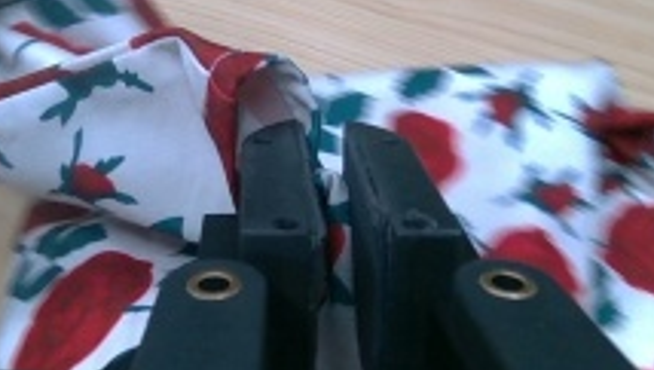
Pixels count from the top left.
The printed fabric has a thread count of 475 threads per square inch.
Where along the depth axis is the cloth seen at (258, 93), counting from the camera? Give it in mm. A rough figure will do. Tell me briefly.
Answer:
Relative to the camera, the cloth seen at (258, 93) sits at a depth of 110 millimeters.
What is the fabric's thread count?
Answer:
The fabric's thread count is 475 threads per square inch.
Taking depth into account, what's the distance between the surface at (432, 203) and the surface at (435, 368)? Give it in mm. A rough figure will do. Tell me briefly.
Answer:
The surface at (432, 203) and the surface at (435, 368) sit about 19 millimeters from each other.
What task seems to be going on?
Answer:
Handling or folding fabric
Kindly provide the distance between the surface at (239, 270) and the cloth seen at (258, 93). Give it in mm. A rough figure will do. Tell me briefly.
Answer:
Straight-line distance, the surface at (239, 270) to the cloth seen at (258, 93): 45 millimeters.
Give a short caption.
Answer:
Gripper at a floral cloth
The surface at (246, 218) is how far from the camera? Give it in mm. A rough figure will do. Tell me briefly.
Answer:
The camera sees the surface at (246, 218) at a depth of 77 millimeters.
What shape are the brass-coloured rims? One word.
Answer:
Round
